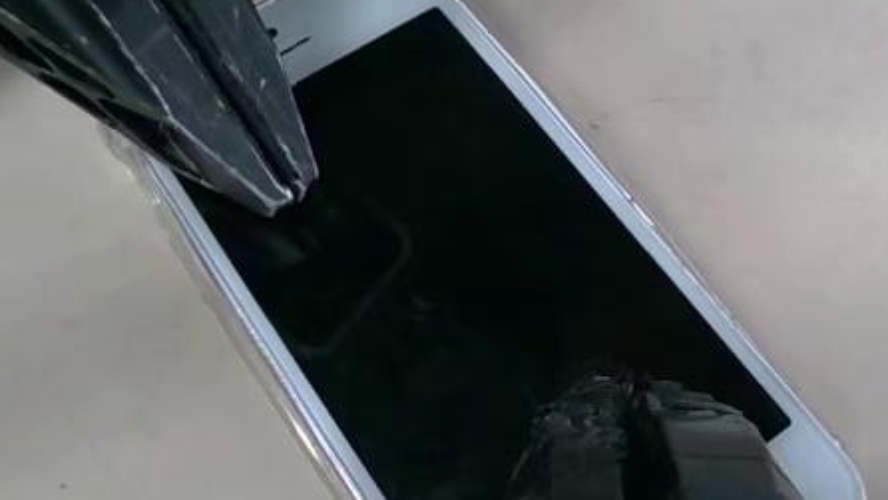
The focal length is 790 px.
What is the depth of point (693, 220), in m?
0.126
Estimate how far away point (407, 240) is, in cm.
12.1
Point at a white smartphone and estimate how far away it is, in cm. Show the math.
Pixel: (558, 281)
Edge pixels: (319, 465), (634, 203)
Apparent size = √((634 - 319)² + (465 - 203)²) = 410 px
Real size ≈ 6.3 cm
Distance = focal length × real size / apparent size = 790 × 6.3 / 410 = 12.1 cm
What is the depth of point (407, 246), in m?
0.121
